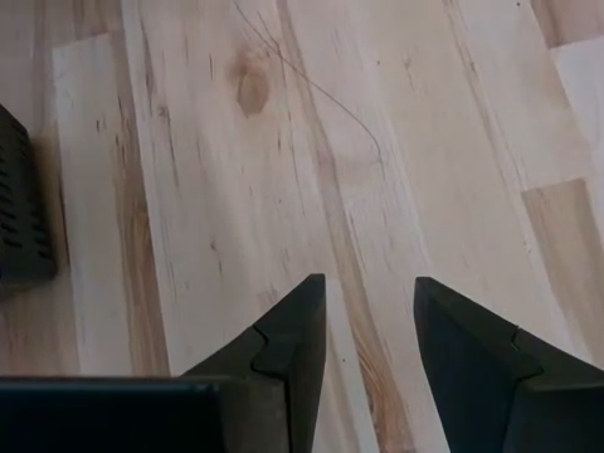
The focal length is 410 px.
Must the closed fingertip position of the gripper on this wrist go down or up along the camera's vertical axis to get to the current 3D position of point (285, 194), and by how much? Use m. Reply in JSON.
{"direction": "up", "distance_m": 0.036}

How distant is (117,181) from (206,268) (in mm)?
69

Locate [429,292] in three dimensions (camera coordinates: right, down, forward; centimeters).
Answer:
(3.0, 1.6, 9.4)

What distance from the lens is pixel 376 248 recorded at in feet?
0.63

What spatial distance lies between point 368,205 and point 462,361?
12.9 cm

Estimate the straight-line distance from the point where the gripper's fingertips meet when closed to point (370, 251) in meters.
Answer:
0.09

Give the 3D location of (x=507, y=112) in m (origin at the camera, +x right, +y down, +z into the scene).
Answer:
(0.103, -0.057, 0.197)

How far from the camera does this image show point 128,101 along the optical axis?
231 millimetres

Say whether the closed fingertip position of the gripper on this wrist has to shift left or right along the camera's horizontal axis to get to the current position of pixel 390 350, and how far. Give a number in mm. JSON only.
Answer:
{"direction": "right", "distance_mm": 22}

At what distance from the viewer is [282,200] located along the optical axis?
205 millimetres

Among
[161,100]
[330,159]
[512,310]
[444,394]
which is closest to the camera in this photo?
[444,394]

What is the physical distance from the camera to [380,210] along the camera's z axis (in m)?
0.20

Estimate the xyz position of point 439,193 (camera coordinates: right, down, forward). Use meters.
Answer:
(0.067, -0.016, 0.194)

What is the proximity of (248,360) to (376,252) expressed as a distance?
13.6cm

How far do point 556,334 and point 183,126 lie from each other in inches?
8.26

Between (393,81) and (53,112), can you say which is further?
(53,112)

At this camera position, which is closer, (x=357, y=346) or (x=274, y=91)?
(x=357, y=346)

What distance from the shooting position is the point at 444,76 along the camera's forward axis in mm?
206

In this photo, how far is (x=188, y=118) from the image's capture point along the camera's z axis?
223 mm

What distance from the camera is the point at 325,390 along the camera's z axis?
0.18 metres

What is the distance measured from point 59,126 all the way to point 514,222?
24.4 cm

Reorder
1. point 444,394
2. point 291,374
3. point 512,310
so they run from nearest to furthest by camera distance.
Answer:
1. point 291,374
2. point 444,394
3. point 512,310

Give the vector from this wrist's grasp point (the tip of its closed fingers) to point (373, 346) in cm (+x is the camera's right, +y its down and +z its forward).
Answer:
(1.4, 3.5, 7.6)

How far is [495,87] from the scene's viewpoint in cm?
20.1

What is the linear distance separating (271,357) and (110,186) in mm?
188

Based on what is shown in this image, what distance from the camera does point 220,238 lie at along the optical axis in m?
0.21

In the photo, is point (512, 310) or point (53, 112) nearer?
point (512, 310)
